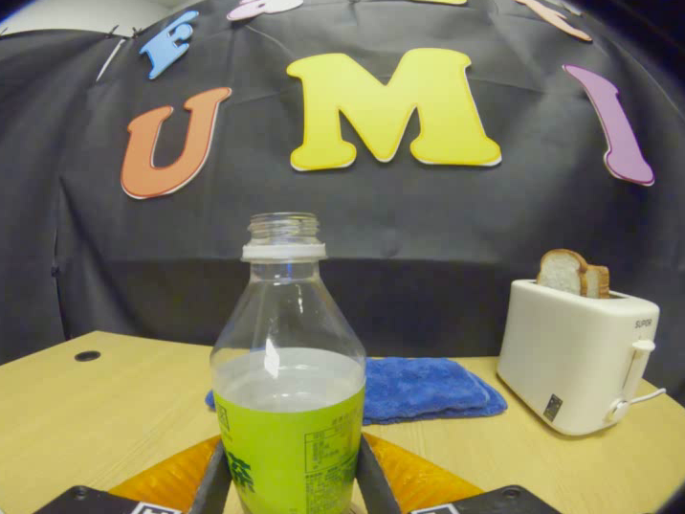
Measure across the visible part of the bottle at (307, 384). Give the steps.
True size ≈ 5.5 cm
Edges: (211, 384), (364, 384)
Size in pixels = 364 - 211 = 153 px
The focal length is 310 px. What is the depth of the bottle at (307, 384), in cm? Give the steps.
Distance = focal length × true size / size in pixels = 310 × 5.5 / 153 = 11.1 cm
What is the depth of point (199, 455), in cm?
11.3
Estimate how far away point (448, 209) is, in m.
0.412
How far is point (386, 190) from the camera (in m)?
0.447
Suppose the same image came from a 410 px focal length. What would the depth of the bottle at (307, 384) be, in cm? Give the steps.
Distance = focal length × true size / size in pixels = 410 × 5.5 / 153 = 14.7 cm
